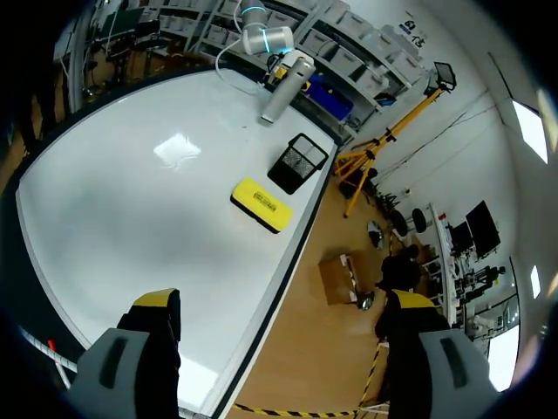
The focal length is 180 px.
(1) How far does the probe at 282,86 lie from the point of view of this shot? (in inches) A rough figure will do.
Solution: 14 in
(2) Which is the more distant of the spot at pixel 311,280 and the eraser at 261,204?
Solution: The spot at pixel 311,280
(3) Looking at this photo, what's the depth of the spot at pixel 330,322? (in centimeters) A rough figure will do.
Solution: 116 cm
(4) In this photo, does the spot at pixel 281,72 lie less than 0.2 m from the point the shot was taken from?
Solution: No
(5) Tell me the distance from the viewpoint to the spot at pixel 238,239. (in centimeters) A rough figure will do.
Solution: 29 cm
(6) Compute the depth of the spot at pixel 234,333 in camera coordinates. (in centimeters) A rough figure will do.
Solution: 21 cm
